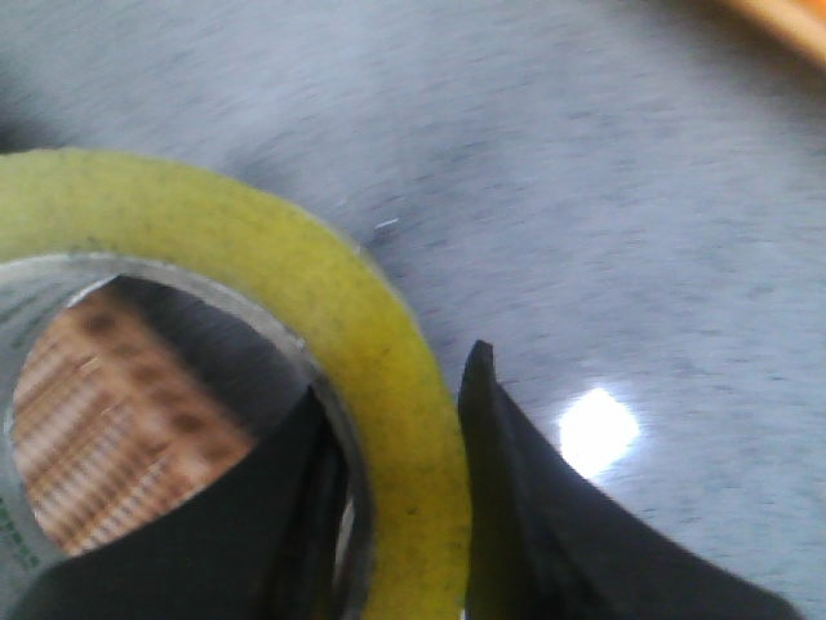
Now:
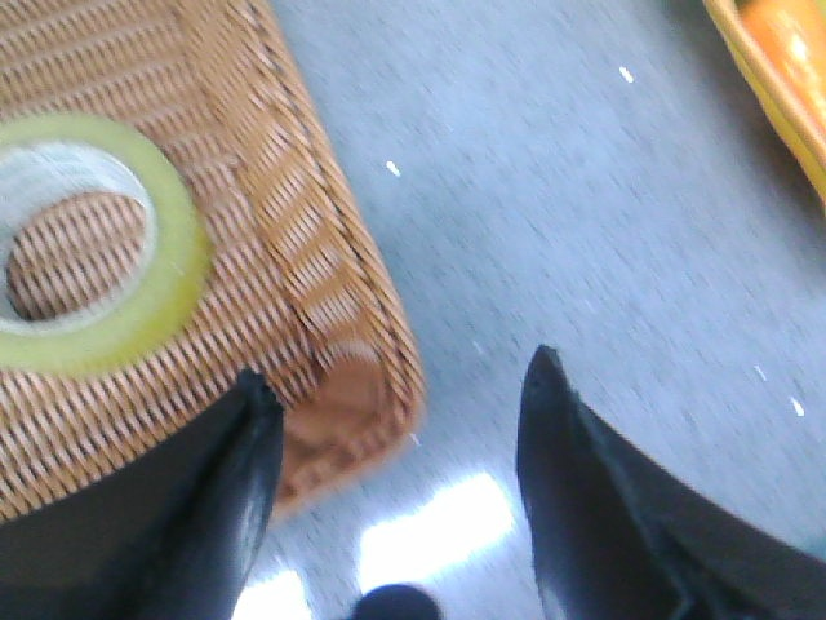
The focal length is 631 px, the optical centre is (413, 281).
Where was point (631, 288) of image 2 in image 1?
[683, 349]
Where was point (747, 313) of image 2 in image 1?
out of view
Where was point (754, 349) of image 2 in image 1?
out of view
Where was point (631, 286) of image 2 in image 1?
[682, 346]
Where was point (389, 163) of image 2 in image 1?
hidden
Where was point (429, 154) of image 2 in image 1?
hidden
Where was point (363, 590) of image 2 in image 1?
out of view
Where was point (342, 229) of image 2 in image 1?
hidden
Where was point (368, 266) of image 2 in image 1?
hidden
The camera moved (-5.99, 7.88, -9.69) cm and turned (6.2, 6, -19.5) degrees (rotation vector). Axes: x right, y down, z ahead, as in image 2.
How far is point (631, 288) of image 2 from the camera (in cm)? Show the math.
In image 1: (683, 349)
Lens distortion: small
Without the rotation = (683, 349) rotated by (-6.2, -6, 19.5) degrees = (566, 489)
Shift in y = 489 - 288 = 201 px
Pixels from centre = 489 - 281 = 208 px
Depth = (focal length * move down - pixels from centre * move ahead) / shift = (631 * 7.88 - 208 * (-9.69)) / 201 = (4972.28 - (-2015.52)) / 201 = 6987.8 / 201 = 34.8 cm
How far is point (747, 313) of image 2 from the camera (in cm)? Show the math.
In image 1: out of view, so can't triangulate
Estimated depth: about 35.2 cm
